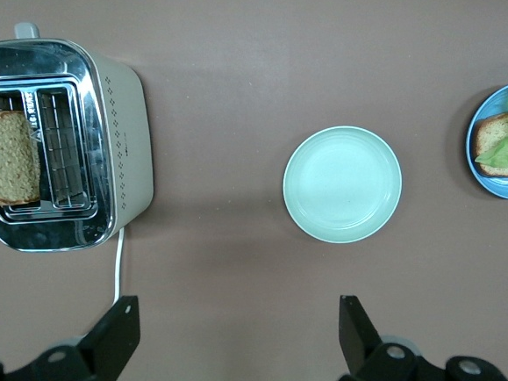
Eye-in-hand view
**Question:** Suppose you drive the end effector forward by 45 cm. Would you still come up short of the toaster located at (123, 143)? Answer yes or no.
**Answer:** No

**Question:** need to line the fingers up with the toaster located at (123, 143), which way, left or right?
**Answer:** Left, that's it.

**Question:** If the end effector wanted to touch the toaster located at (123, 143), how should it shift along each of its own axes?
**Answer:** The gripper should go 0.169 m to the left, 0.077 m up and 0.283 m forward.

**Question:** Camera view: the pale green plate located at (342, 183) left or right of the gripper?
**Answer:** I'm going with right.

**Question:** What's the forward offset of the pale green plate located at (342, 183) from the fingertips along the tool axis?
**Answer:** Still 0.420 m.

